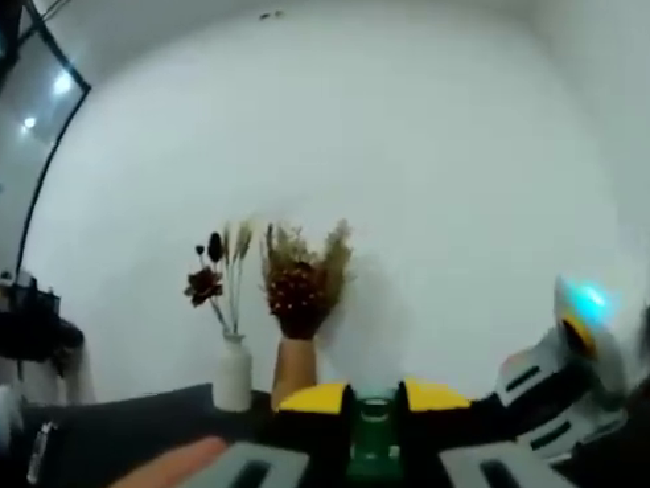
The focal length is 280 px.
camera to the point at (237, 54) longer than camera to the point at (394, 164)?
Yes

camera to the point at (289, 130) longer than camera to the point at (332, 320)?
Yes

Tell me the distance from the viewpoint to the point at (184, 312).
0.657 m

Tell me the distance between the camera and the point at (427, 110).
0.706 m

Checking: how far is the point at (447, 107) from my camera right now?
0.700 m

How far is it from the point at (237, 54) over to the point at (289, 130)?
0.614 m

